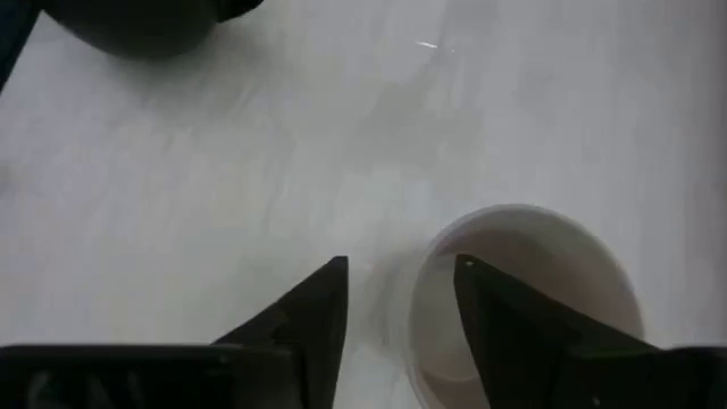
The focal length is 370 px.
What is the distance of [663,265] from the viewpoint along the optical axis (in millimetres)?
249

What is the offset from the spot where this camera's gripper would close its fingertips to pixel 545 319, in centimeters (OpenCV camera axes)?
(2.2, 0.2, -4.3)

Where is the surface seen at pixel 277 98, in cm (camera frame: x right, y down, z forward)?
(-6.0, -7.5, 25.2)

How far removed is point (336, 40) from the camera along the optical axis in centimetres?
26.6

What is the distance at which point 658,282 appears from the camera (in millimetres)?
246

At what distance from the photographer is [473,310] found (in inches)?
3.60

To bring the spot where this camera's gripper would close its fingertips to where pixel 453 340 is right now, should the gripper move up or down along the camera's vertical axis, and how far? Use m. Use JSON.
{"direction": "down", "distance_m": 0.060}

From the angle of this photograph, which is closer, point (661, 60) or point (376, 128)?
point (376, 128)

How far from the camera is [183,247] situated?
22.5 cm

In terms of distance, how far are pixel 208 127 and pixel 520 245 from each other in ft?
0.670

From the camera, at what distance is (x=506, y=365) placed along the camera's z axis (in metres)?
0.075

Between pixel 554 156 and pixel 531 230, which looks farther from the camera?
pixel 554 156

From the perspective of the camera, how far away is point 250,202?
0.769 ft

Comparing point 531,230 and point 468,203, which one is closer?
point 531,230

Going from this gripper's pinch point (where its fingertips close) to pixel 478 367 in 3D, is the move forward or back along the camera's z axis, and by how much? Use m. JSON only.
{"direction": "back", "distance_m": 0.020}

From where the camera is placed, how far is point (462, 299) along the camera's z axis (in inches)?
3.89

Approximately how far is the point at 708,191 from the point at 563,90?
126 mm

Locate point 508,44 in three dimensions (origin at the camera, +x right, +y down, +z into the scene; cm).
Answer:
(10.9, -12.3, 27.7)

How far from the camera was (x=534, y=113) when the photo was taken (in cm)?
26.6

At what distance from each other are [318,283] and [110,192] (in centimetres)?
20.9

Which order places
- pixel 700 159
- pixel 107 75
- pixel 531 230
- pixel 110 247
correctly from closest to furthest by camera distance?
pixel 531 230
pixel 110 247
pixel 107 75
pixel 700 159

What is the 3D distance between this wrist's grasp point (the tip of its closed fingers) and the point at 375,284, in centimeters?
12.4

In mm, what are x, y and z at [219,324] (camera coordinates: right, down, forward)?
(-86, 69, 216)

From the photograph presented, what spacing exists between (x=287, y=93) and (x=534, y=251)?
184 millimetres

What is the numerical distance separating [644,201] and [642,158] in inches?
1.29

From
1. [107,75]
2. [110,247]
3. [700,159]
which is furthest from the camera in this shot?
[700,159]

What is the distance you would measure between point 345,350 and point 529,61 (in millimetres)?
244
